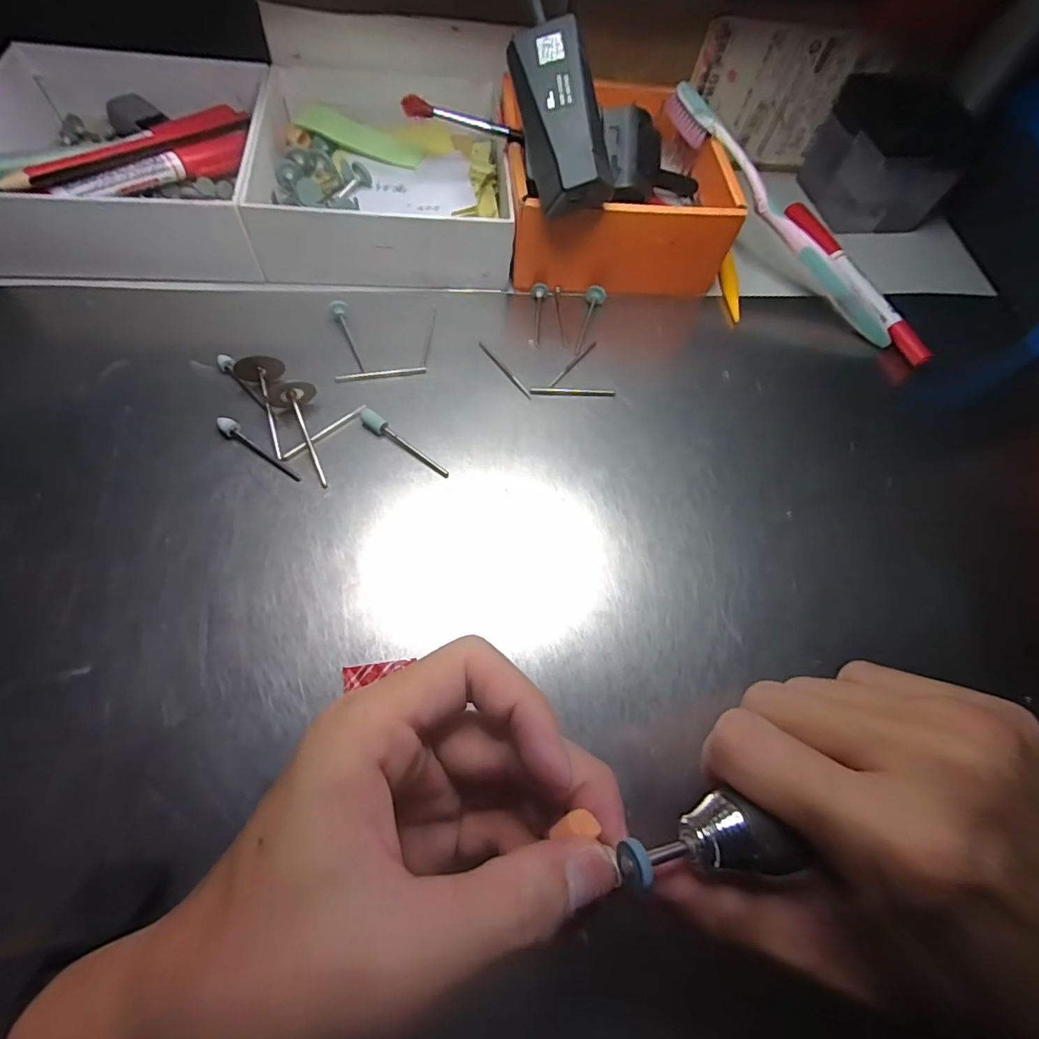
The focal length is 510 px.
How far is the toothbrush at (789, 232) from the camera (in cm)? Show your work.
Opposite edges: (673, 94), (882, 348)
Actual span across the line of sight ≈ 18.8 cm
Span in the image = √((882 - 673)² + (348 - 94)²) = 329 px
Depth = focal length × actual span / span in the image = 510 × 18.8 / 329 = 29.1 cm
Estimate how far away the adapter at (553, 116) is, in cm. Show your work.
Opposite edges: (542, 23), (579, 210)
Actual span across the line of sight ≈ 8.3 cm
Span in the image = √((579 - 542)² + (210 - 23)²) = 191 px
Depth = focal length × actual span / span in the image = 510 × 8.3 / 191 = 22.2 cm
